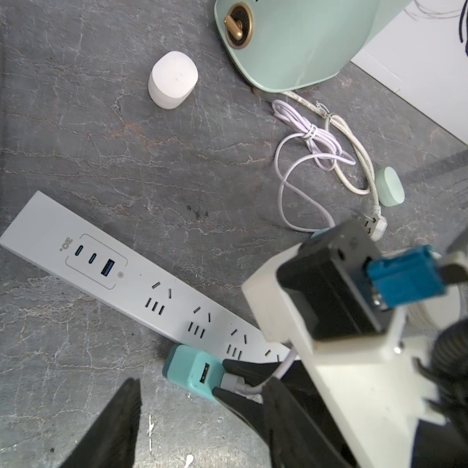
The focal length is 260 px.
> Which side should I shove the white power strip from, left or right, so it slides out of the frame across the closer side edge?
right
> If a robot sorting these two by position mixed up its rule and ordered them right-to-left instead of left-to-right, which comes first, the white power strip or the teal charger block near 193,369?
the teal charger block
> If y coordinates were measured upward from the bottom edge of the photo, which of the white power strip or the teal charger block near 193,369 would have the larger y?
the white power strip
